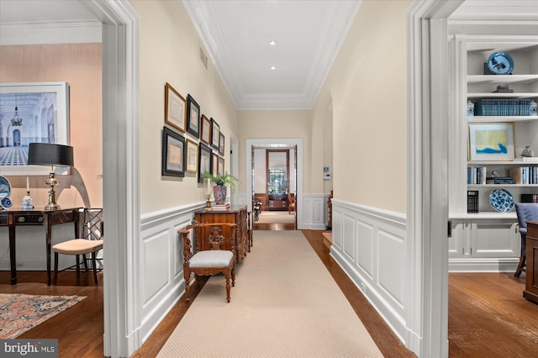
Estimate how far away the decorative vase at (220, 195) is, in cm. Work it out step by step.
Endpoints: (219, 183), (219, 205)
Real size ≈ 30.1 cm
Size in the image = 205 − 183 = 22 px
Focal length ≈ 260 px
Depth = focal length × real size ÷ size in the image = 260 × 30.1 ÷ 22 = 355.7 cm
